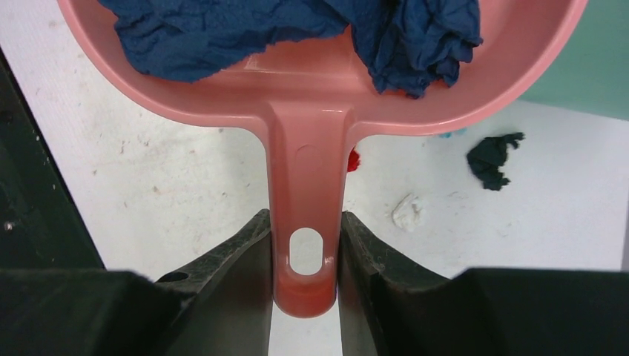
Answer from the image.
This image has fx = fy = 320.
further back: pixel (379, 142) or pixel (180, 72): Pixel (379, 142)
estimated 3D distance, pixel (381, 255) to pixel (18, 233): 48.0 centimeters
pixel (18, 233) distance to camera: 38.5 centimeters
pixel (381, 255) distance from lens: 8.9 centimeters
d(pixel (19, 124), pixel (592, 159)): 68.5 centimeters
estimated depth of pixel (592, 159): 40.9 centimeters
